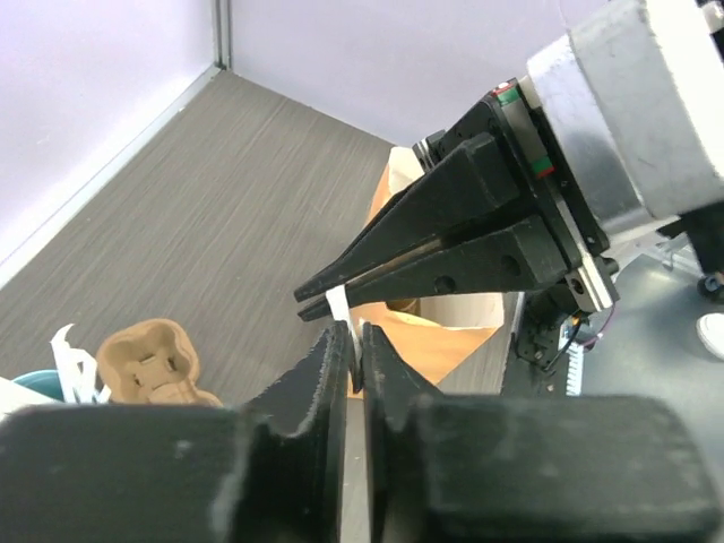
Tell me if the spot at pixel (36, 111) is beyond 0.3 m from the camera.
Yes
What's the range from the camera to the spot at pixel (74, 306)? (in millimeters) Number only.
603
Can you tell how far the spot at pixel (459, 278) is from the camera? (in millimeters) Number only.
161
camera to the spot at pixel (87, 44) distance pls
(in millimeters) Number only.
614
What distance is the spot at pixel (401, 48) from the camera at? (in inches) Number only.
31.7
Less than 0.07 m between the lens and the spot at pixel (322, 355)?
No
